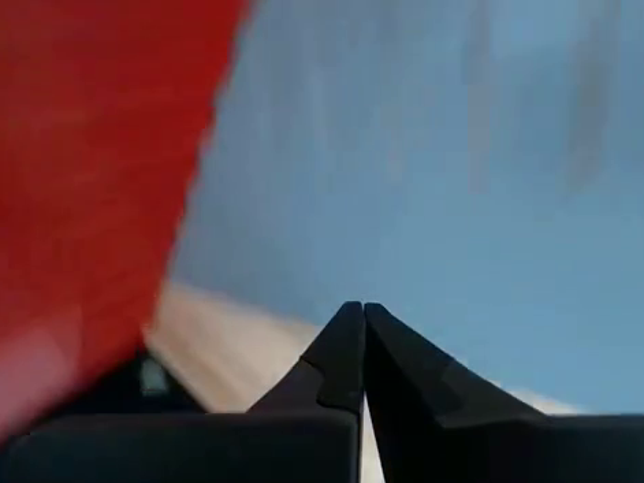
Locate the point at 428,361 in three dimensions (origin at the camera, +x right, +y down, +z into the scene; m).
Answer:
(0.018, 0.020, 0.073)

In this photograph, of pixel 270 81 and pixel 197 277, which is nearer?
pixel 270 81

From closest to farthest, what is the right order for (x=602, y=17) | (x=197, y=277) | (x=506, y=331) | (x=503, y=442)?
1. (x=503, y=442)
2. (x=602, y=17)
3. (x=506, y=331)
4. (x=197, y=277)

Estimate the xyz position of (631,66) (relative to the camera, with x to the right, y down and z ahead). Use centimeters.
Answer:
(8.9, -5.1, 12.8)

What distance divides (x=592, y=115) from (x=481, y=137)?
0.035 m

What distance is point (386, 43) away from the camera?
0.544ft

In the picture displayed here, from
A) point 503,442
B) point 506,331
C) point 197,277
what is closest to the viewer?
point 503,442

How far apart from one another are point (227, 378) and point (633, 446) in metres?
0.313

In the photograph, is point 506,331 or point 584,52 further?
point 506,331

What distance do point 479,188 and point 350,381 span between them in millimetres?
123

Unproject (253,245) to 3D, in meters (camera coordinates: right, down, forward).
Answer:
(-0.039, 0.002, 0.252)

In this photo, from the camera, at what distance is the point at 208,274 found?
11.27 inches

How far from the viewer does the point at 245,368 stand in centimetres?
30.3

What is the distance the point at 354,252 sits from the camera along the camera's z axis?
0.211 m

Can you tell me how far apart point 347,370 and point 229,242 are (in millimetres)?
202

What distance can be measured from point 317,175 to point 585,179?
10.9 centimetres

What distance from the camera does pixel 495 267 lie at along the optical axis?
0.177 m

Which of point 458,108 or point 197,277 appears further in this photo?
point 197,277

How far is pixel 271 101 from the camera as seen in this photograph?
205mm

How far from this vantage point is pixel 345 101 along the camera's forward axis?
7.31 inches

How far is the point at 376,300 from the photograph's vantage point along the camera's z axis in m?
0.217

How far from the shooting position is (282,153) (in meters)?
0.214

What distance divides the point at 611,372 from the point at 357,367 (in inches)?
5.66
